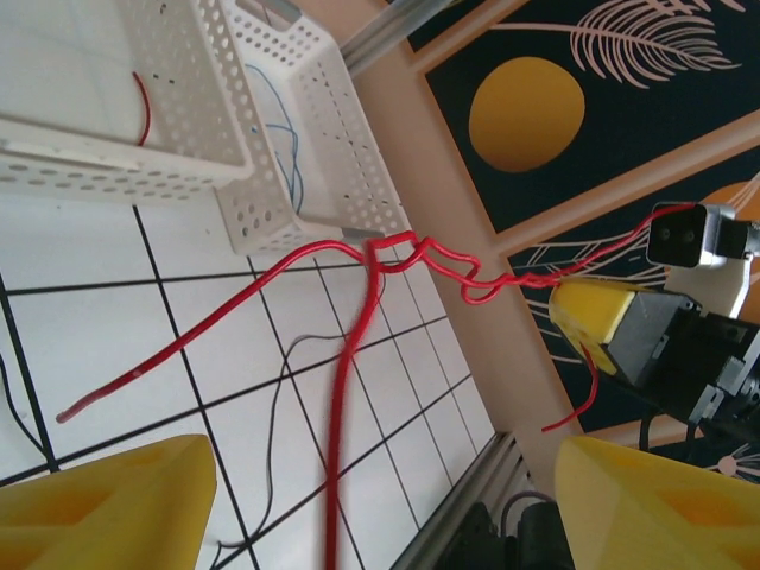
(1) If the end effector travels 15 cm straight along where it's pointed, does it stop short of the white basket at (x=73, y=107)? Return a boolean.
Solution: True
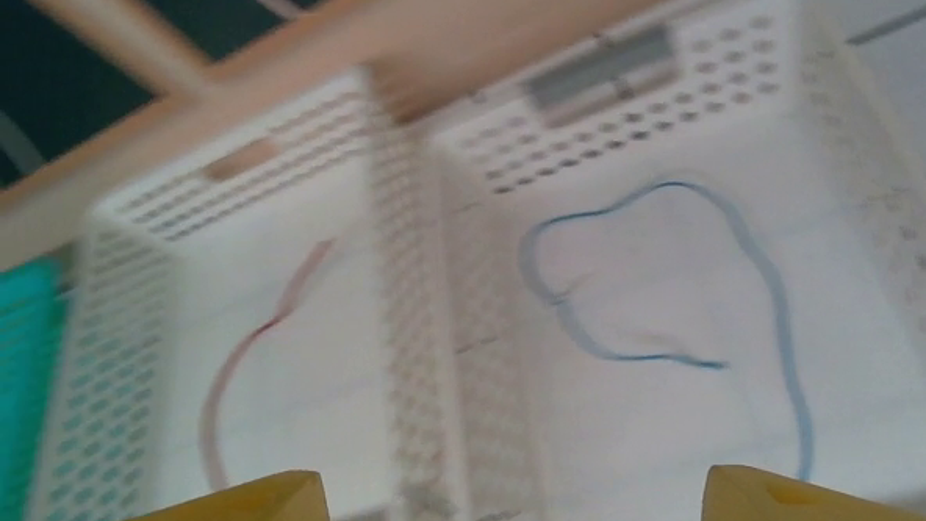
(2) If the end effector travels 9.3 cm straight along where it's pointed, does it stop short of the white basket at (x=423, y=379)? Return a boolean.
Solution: True
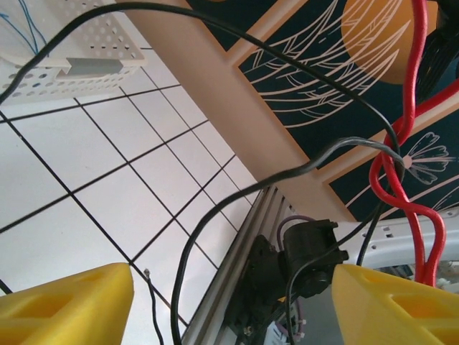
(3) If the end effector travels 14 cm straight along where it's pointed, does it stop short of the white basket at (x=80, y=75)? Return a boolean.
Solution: True
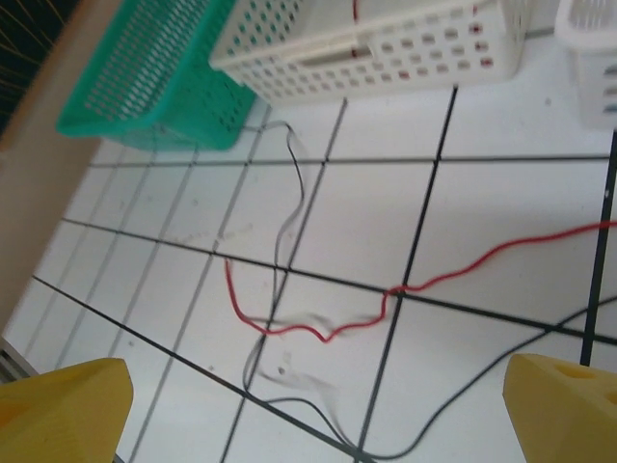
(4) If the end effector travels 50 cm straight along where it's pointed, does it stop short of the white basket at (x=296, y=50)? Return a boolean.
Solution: False
